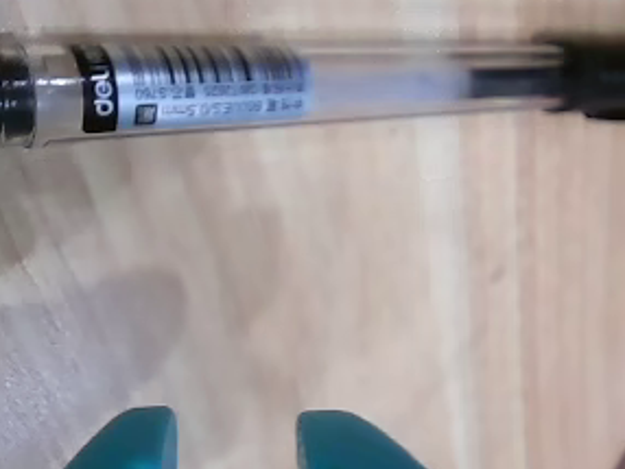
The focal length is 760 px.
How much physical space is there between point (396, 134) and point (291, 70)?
0.043m

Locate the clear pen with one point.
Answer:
(293, 81)

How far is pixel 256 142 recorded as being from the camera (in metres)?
0.159

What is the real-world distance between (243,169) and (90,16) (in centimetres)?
4.6

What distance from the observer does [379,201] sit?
18.7cm

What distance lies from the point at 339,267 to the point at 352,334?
0.021m

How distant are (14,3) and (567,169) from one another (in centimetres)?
16.1

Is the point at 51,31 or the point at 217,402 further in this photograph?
the point at 217,402

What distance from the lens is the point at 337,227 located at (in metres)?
0.181

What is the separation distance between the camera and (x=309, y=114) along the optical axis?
154 millimetres

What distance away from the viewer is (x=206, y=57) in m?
0.136

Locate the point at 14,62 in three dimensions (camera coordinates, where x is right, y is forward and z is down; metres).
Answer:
(-0.047, 0.114, -0.027)

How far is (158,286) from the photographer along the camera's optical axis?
15.5 cm

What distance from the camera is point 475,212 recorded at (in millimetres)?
209

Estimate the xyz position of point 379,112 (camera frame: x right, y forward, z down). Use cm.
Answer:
(1.4, 16.8, -2.6)

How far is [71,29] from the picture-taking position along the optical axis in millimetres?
127

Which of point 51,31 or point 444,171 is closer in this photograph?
point 51,31
